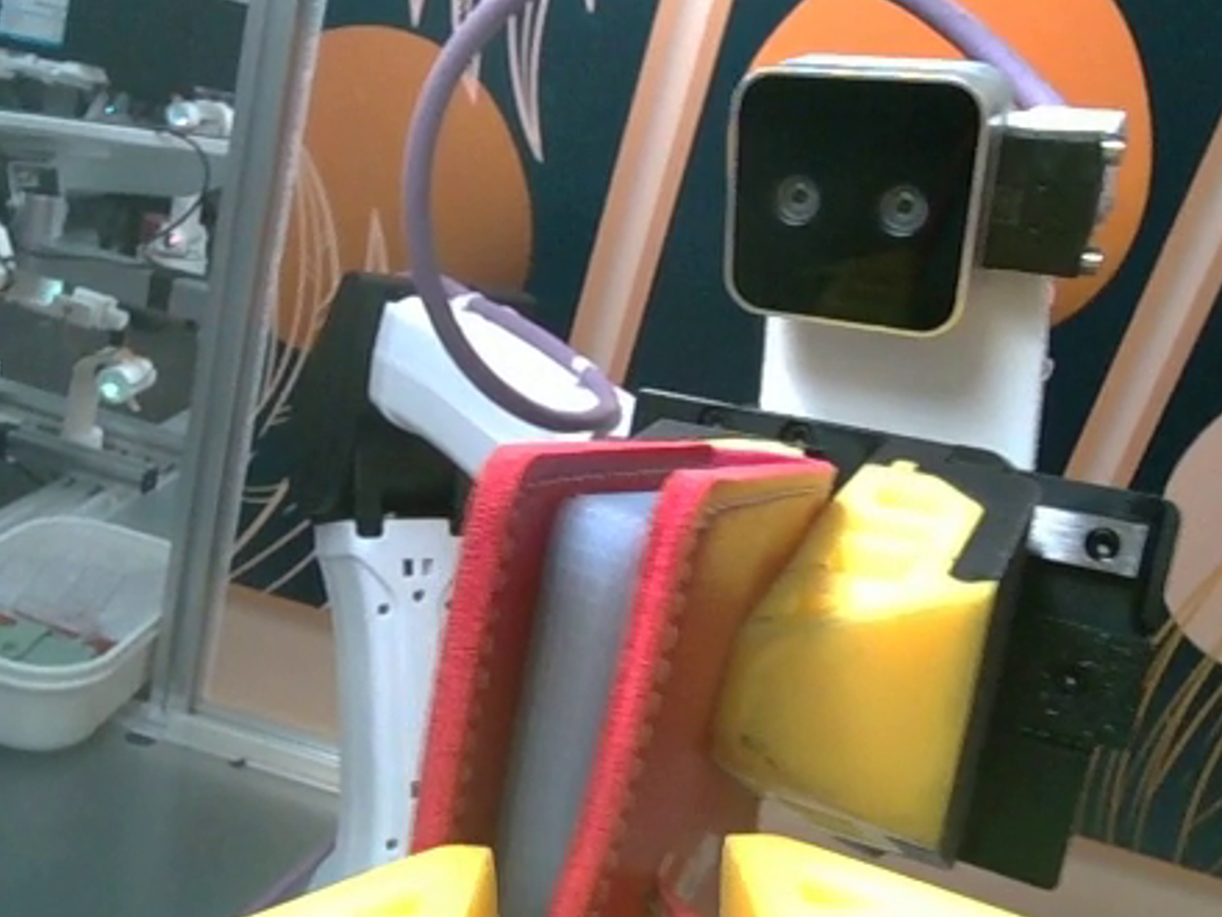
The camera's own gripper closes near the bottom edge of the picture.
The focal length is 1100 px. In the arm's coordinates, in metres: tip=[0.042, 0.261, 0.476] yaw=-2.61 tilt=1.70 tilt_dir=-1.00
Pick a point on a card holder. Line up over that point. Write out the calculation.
Card holder: at (581, 704)
Where the gripper would land: (609, 897)
Error right in the image ≈ -0.005 m
Error up in the image ≈ 0.007 m
Image right, in the arm's axes = (cos(yaw), sin(yaw)) = (cos(-2.61), sin(-2.61)) = (-0.862, -0.507)
Image up, in the arm's axes = (-sin(yaw), cos(yaw)) = (0.507, -0.862)
Move = error right × image right + error up × image up = -0.005 × (-0.862, -0.507) + 0.007 × (0.507, -0.862) = (0.008, -0.003) m
New position = tip + move = (0.042, 0.261) + (0.008, -0.003) = (0.050, 0.258) m
Distance to move = √(0.008² + (-0.003)²) = 0.009 m
Lined up already (within 0.02 m)? 0.009 < 0.02, so yes
